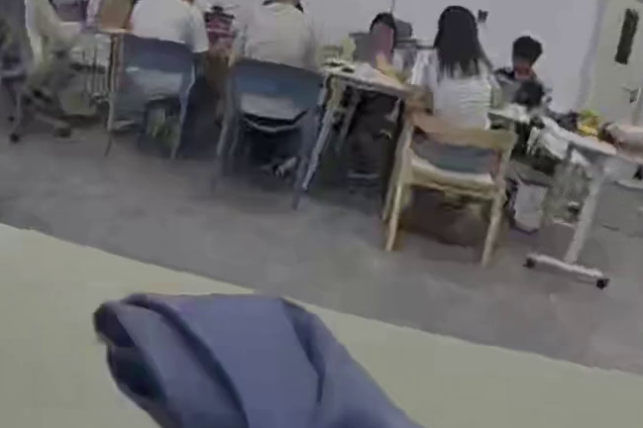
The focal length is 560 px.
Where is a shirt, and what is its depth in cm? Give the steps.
Pixel: (279, 37)
Edges: (241, 26), (315, 38)
Size in the image = √((315 - 241)² + (38 - 26)²) = 75 px
True size ≈ 38.7 cm
Depth = focal length · true size / size in the image = 560 · 38.7 / 75 = 289.0 cm
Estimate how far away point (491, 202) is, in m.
2.804
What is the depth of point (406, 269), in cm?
263.2
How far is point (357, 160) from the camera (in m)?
4.228
